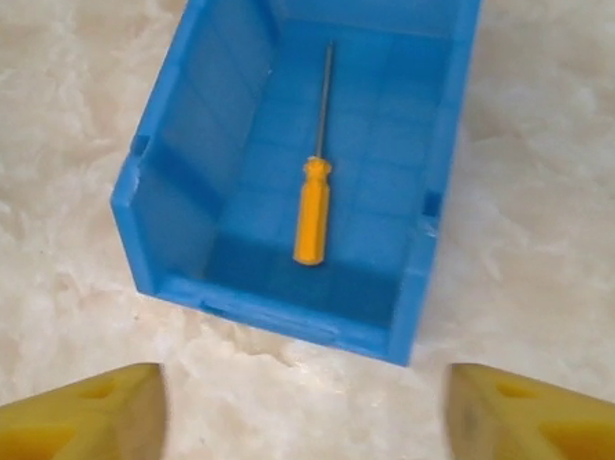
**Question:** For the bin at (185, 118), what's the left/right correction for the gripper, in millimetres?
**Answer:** Laterally, the bin at (185, 118) lies away from the gripper tips by 64 mm left.

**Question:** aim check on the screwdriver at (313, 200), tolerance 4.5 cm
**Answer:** No

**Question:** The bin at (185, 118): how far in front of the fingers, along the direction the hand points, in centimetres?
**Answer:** Along the tool axis, the bin at (185, 118) sits beyond the tool tip by 21.5 cm.

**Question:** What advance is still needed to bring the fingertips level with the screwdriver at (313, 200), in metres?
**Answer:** Along the tool axis, the screwdriver at (313, 200) sits beyond the tool tip by 0.233 m.

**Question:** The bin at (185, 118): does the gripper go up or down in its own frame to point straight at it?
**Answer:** In the gripper's frame, pointing straight at the bin at (185, 118) requires the gripper to move down.

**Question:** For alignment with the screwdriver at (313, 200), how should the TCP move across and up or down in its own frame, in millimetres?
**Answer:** In the gripper's own frame, pointing the fingers straight at the screwdriver at (313, 200) calls for a shift of 7 mm right and 84 mm down.

